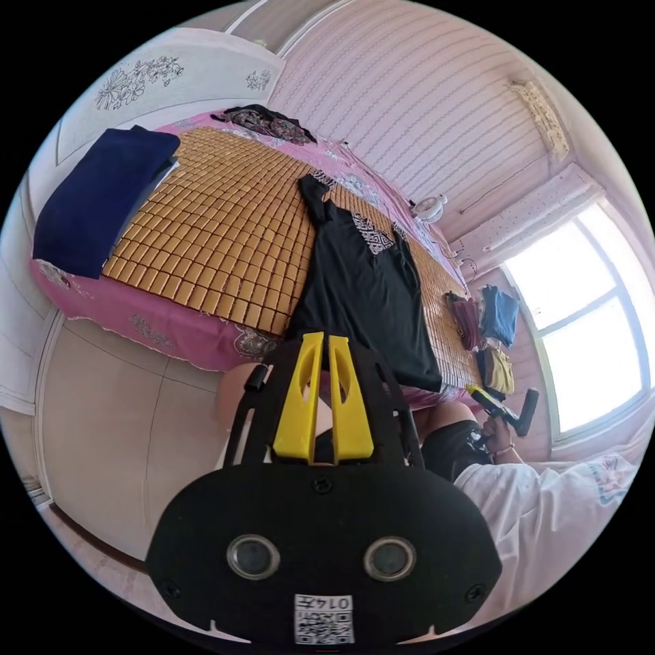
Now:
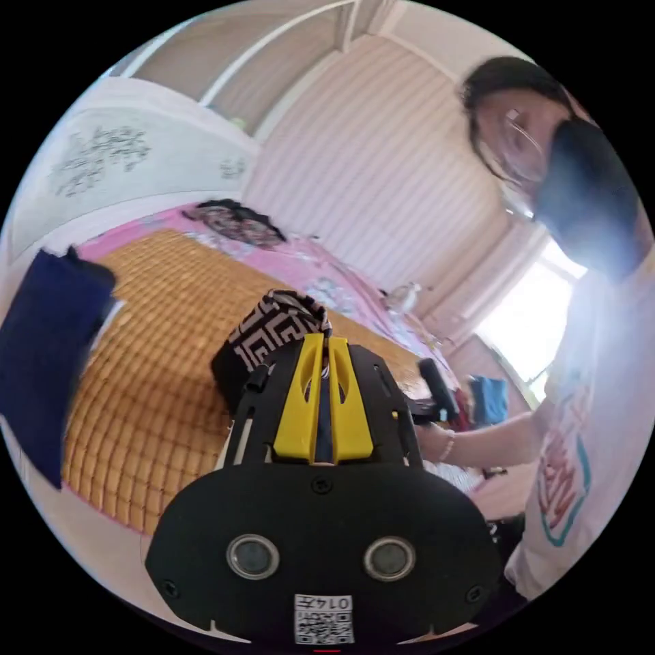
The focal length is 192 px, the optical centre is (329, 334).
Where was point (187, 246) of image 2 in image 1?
[225, 136]
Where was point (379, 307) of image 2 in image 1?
[405, 212]
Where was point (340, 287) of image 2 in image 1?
[367, 185]
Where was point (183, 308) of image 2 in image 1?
[229, 170]
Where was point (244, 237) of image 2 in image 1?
[275, 133]
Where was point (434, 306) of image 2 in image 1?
[462, 232]
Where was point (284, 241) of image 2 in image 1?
[314, 141]
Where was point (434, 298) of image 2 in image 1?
[464, 223]
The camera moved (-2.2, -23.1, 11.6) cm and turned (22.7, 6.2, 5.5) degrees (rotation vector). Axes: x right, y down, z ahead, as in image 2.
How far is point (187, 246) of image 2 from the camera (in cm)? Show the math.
In image 1: (225, 136)
Lens distortion: too large to triangulate
Depth ≈ 64.1 cm
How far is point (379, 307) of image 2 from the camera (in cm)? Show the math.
In image 1: (405, 212)
Lens distortion: too large to triangulate
Depth ≈ 156.5 cm
